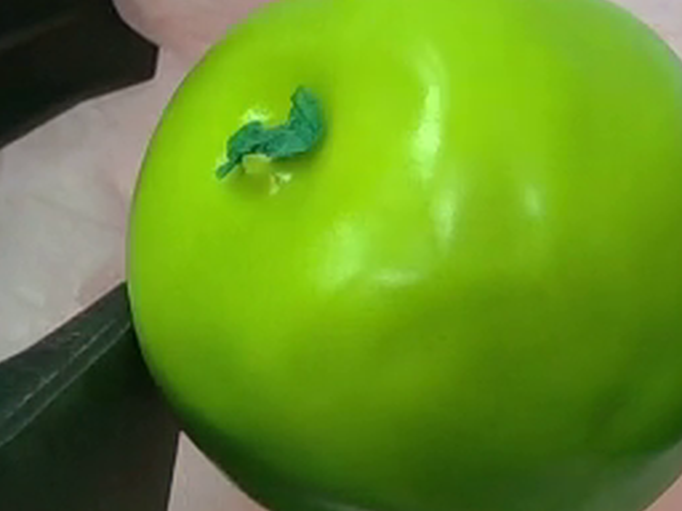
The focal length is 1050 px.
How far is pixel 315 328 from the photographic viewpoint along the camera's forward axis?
106mm

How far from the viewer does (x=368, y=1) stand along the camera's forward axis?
11.7cm

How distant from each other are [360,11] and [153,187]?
3.1 cm

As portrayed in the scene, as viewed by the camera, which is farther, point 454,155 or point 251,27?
point 251,27

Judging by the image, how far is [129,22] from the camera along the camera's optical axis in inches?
10.18

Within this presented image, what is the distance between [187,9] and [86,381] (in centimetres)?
16.5

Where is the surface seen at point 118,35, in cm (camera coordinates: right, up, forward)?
(-5.3, 5.3, 25.8)

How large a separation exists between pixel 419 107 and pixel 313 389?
3.0 cm

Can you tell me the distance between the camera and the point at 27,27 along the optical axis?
238 mm

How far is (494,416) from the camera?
106 millimetres

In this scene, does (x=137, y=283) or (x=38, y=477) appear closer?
(x=38, y=477)

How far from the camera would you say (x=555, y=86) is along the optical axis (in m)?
0.11

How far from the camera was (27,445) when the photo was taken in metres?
0.10

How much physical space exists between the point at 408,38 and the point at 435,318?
0.03m

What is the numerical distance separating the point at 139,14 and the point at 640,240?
180 mm

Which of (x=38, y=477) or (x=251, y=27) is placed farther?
(x=251, y=27)

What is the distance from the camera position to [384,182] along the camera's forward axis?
0.11 metres

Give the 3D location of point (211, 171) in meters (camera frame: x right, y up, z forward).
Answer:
(-0.014, 0.009, 0.116)

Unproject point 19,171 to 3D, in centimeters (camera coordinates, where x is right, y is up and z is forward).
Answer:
(-7.5, 2.1, 26.1)

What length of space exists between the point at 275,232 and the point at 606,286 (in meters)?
0.03

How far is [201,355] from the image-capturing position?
11.5 centimetres
